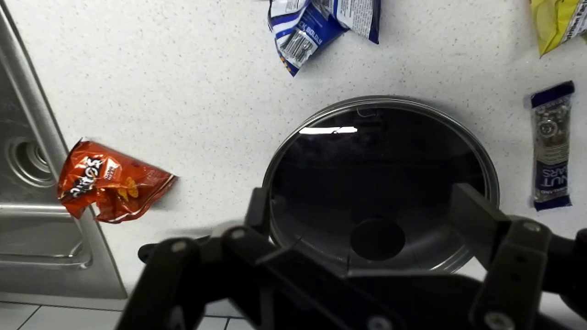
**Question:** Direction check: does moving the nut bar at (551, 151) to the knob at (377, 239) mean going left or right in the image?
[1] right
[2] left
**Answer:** 2

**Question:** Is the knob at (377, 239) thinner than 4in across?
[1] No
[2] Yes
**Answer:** 2

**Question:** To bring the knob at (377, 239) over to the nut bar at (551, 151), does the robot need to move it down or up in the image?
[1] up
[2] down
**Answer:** 1

